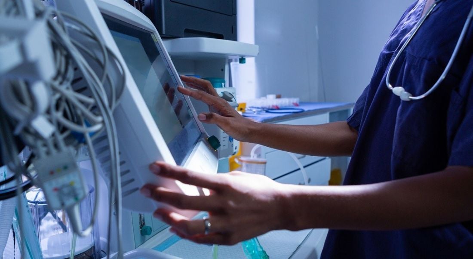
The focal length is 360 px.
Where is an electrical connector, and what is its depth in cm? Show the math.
Pixel: (60, 179)
Edge pixels: (51, 154), (70, 206)
Span in the image = √((70 - 51)² + (206 - 154)²) = 55 px
Actual span ≈ 7.0 cm
Depth = focal length × actual span / span in the image = 360 × 7.0 / 55 = 45.8 cm
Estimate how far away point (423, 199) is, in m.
0.569
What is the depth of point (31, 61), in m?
0.390
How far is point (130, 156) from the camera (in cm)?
55.2
